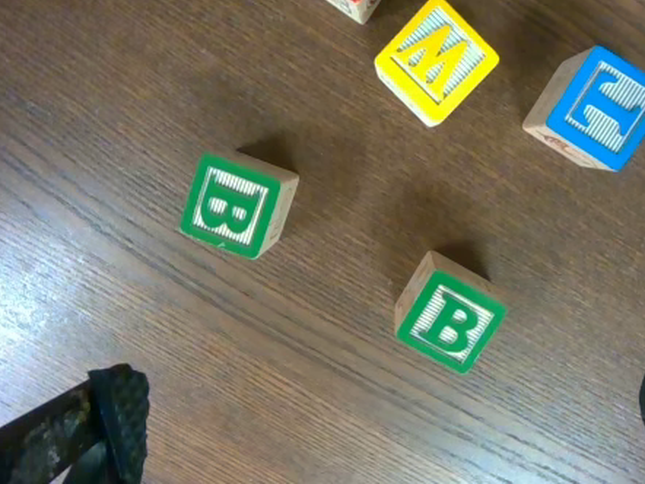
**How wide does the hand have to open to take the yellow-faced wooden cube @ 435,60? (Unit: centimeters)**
3.1

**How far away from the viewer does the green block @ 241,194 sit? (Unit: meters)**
0.164

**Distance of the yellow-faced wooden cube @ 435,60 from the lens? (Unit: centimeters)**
15.1

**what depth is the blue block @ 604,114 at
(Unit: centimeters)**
15.3

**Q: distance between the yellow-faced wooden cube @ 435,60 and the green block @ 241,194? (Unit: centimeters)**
7.9

